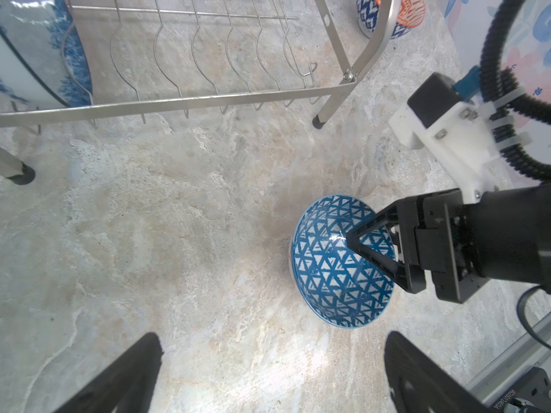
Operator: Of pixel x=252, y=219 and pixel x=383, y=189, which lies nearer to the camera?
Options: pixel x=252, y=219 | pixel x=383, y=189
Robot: pixel x=252, y=219
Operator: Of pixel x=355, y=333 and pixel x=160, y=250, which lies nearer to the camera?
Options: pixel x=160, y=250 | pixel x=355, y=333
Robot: pixel x=160, y=250
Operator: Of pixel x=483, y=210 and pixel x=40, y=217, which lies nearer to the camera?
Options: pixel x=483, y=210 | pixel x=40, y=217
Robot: pixel x=483, y=210
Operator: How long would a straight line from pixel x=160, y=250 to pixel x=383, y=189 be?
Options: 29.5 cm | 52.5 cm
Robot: 29.5 cm
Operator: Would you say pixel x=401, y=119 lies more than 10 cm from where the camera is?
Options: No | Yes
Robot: Yes
